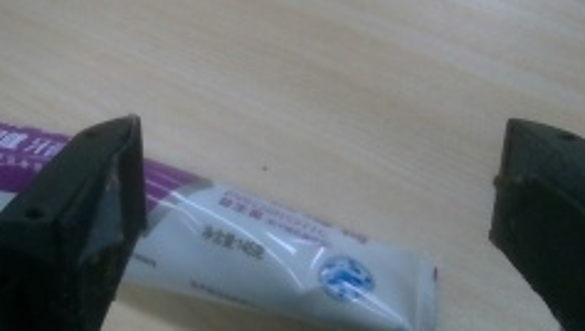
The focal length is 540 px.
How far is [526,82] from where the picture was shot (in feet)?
0.629

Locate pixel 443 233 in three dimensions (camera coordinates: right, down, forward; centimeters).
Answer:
(4.5, 2.0, 16.5)

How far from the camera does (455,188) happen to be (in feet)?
0.565

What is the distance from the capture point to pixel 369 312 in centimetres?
12.4

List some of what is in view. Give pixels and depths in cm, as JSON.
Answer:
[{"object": "toothpaste tube", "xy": [265, 258], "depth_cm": 13.0}]

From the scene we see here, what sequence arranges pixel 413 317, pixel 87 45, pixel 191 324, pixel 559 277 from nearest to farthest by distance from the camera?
pixel 559 277 → pixel 413 317 → pixel 191 324 → pixel 87 45

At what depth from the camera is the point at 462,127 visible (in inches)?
7.23

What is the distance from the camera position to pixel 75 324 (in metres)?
0.068

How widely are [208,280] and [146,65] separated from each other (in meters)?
0.104

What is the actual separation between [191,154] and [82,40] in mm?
76

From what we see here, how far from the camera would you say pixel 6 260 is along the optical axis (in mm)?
63

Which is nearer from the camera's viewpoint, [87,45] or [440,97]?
[440,97]

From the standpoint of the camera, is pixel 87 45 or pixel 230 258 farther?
pixel 87 45

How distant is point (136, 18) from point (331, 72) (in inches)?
3.40

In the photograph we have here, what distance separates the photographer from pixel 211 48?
8.15 inches

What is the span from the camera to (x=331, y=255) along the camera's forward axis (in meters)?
0.132

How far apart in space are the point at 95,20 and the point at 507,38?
6.52 inches

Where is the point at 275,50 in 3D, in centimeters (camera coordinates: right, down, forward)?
(-0.7, -4.5, 20.5)
